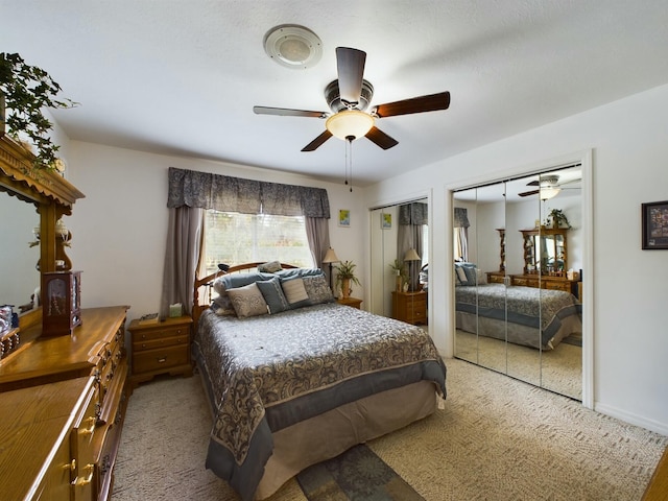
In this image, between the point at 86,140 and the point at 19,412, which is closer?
the point at 19,412

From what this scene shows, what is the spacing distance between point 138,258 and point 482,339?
411 centimetres

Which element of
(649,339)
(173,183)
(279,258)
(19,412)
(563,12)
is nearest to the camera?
(19,412)

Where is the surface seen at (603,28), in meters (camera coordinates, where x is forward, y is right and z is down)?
(1.43, 1.42, -1.17)

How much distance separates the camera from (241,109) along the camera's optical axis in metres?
2.19

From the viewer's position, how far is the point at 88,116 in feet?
7.51

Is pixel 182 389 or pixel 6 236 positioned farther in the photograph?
pixel 182 389

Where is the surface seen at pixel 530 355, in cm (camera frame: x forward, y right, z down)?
(285, 207, 110)

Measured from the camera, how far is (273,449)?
1556 mm

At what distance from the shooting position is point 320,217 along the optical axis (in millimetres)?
4211

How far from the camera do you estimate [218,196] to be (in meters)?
3.46

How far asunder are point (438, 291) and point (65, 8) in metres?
3.81

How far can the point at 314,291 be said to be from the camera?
3.29 meters

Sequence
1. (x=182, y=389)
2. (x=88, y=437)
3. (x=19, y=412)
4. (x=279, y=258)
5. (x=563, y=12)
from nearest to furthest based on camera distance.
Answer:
1. (x=19, y=412)
2. (x=88, y=437)
3. (x=563, y=12)
4. (x=182, y=389)
5. (x=279, y=258)

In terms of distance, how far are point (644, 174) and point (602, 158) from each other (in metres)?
0.29

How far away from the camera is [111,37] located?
4.81ft

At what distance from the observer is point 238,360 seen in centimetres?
171

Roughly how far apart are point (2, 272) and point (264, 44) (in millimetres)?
1844

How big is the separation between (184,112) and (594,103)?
130 inches

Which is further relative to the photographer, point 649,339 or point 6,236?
point 649,339

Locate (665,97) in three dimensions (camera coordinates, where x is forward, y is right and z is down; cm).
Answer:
(192, 235, -108)

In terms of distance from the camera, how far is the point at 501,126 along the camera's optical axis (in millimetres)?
2545

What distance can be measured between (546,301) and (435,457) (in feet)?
6.22
